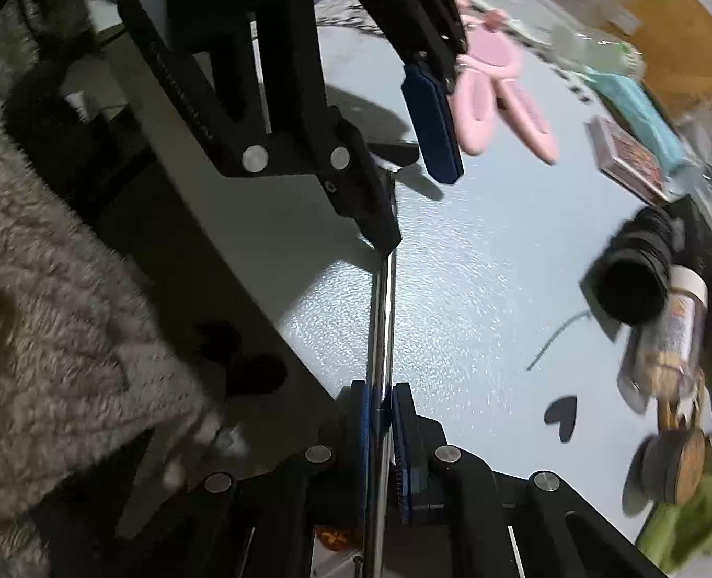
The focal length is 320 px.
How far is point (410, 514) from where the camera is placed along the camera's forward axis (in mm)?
62

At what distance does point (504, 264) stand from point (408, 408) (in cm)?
15.9

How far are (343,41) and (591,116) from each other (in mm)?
341

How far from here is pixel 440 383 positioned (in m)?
0.189

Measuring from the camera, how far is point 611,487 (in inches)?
7.35

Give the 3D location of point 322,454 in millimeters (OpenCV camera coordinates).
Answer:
(-10, 44, 78)

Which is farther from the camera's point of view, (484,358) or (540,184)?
(540,184)

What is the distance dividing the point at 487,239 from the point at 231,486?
0.220 metres

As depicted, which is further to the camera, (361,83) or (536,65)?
(536,65)

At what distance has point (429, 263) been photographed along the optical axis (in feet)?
0.685

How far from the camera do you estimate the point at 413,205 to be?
21.8 cm

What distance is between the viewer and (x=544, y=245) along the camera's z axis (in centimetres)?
23.0

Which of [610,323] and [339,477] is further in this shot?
[610,323]

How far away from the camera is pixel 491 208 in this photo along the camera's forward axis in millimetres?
230

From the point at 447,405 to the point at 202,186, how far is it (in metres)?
0.219

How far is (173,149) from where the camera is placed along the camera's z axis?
204 millimetres

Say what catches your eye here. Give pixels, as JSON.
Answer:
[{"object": "thin metal rod", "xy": [384, 317]}]

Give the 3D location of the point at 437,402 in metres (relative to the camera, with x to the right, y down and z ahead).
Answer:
(0.050, 0.070, 0.185)
